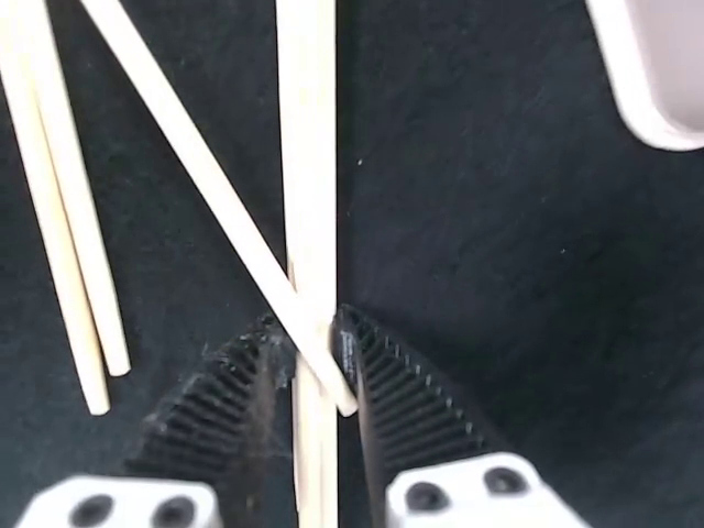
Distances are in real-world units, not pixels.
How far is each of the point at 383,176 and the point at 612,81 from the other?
5.8 centimetres

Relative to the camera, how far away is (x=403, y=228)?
125mm

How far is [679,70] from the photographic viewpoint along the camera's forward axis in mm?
108

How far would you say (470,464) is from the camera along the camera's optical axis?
0.080 metres

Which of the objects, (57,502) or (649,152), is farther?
(649,152)

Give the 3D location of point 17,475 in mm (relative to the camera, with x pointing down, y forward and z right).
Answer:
(60, 136, -90)

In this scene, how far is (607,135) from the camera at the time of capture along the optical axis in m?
0.122

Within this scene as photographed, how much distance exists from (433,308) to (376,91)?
0.184ft

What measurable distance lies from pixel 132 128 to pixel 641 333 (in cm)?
14.0

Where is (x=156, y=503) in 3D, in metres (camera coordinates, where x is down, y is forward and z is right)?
(0.036, 0.073, -0.027)

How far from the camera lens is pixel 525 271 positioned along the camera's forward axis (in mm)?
129

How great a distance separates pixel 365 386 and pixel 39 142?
9.1cm

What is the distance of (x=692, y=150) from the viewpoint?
0.405 feet

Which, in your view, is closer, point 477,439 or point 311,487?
point 477,439

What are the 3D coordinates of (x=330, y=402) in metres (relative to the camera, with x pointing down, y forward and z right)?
(0.037, 0.129, -0.004)

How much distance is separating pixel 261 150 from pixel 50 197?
0.163 feet

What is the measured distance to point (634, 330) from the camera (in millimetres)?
135

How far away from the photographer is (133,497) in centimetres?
7.4

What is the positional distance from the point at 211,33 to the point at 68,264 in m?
0.064

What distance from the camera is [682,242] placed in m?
0.129
